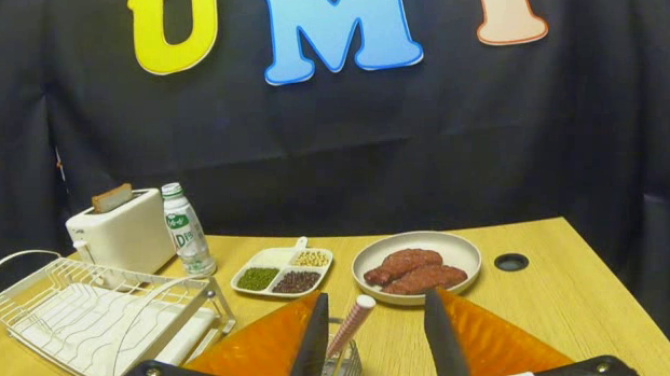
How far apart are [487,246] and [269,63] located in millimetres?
620

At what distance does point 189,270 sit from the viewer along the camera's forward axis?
595 mm

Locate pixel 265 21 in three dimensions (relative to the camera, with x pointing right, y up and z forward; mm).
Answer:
(-166, 421, 698)

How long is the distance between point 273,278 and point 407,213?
1.175ft

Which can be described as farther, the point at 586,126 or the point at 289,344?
the point at 586,126

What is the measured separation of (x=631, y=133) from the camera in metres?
0.561

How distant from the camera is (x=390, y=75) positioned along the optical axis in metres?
0.695

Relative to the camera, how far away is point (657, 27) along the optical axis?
412mm

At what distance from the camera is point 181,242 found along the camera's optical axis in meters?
0.576

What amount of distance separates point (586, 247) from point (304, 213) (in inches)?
23.60

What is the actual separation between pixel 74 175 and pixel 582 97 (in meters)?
1.439

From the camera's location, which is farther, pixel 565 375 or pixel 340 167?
pixel 340 167

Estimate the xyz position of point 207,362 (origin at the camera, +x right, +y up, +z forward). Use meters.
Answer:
(-0.041, -0.062, 0.092)

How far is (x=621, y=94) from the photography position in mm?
547

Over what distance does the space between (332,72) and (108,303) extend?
69.1 centimetres

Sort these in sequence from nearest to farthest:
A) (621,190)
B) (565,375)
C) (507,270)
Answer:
1. (565,375)
2. (507,270)
3. (621,190)

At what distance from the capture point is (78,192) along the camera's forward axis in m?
0.942

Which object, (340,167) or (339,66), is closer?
(339,66)

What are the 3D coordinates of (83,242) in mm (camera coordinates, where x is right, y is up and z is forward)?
(-447, -122, 501)

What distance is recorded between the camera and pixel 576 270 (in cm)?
42.5

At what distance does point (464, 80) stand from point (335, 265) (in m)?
0.496

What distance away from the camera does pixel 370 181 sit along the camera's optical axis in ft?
2.538

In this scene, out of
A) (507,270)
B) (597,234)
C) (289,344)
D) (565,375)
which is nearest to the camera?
(565,375)
